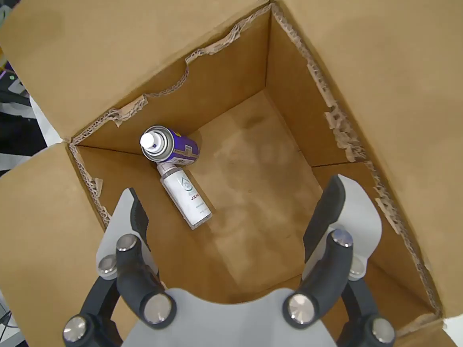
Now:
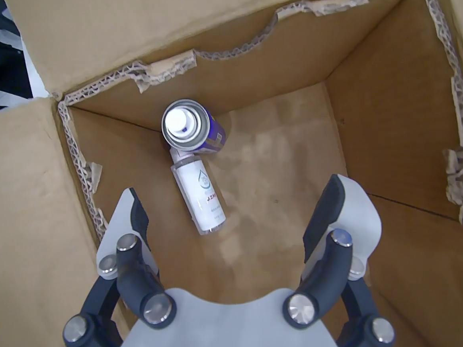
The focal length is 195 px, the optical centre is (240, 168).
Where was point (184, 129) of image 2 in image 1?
[154, 145]
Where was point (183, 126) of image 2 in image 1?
[152, 143]
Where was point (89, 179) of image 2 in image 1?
[95, 188]
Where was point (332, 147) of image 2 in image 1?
[283, 137]
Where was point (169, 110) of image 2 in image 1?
[142, 135]
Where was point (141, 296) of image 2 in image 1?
on the gripper
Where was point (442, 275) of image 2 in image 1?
hidden
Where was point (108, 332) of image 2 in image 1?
on the gripper
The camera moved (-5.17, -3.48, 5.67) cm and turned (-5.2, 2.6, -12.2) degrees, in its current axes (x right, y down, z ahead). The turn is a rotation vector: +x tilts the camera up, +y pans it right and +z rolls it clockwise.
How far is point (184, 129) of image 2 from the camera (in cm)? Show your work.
Match in image 1: (154, 145)
Lens distortion: small
Without the rotation = (154, 145) rotated by (5.2, -2.6, 12.2) degrees = (151, 107)
Disparity in x = 151 - 184 = -33 px
Pixels from centre = 151 - 240 = -89 px
Depth = (focal length * move right - pixels from centre * move ahead) / disparity = (195 * (-5.17) - (-89) * 5.67) / (-33) = (-1008.15 - (-504.63)) / (-33) = -503.52 / (-33) = 15.3 cm
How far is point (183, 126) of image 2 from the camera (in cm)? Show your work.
Match in image 1: (152, 143)
Lens distortion: small
Without the rotation = (152, 143) rotated by (5.2, -2.6, 12.2) degrees = (149, 104)
Disparity in x = 149 - 183 = -34 px
Pixels from centre = 149 - 240 = -91 px
Depth = (focal length * move right - pixels from centre * move ahead) / disparity = (195 * (-5.17) - (-91) * 5.67) / (-34) = (-1008.15 - (-515.97)) / (-34) = -492.18 / (-34) = 14.5 cm
